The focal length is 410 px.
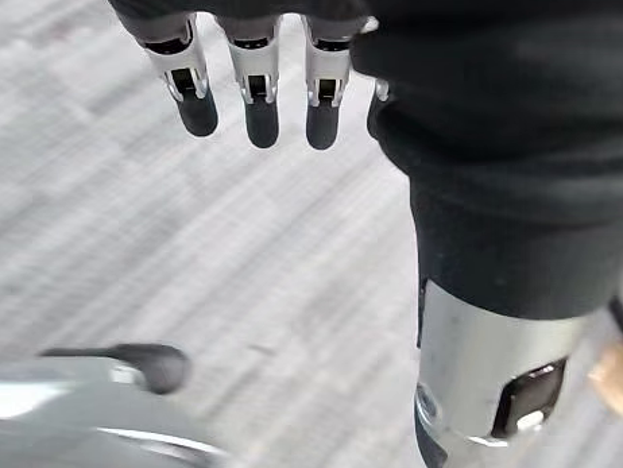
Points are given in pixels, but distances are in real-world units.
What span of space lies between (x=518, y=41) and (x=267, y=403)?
572 millimetres

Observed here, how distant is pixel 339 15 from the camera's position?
9.1 centimetres

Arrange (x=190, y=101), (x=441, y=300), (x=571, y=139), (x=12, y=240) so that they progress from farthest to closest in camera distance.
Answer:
(x=12, y=240) > (x=190, y=101) > (x=441, y=300) > (x=571, y=139)

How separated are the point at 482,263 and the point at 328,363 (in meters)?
0.557

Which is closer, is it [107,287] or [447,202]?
[447,202]

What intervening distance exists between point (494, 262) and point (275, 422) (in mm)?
556

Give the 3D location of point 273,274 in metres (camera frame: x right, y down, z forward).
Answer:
(-0.056, 0.059, 0.590)

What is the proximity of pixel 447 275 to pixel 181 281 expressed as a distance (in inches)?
20.58

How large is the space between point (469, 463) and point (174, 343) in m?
0.495

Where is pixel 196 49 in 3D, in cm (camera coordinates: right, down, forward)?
(-3.9, -6.3, 13.9)

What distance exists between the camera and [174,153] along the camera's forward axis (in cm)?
58.7

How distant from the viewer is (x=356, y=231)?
2.110 ft

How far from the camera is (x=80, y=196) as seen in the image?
1.771ft

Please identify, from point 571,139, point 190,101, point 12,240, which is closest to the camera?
point 571,139

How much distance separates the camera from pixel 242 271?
1.894 feet

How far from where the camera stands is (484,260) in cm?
6.2

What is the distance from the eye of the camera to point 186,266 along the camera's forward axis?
1.825 ft

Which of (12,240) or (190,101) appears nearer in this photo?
(190,101)

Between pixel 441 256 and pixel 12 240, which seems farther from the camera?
pixel 12 240

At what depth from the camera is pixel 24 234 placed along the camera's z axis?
0.513 metres

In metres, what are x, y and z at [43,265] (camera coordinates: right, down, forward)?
(-0.340, 0.040, 0.509)

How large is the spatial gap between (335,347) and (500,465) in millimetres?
516

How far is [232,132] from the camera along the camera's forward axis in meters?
0.623
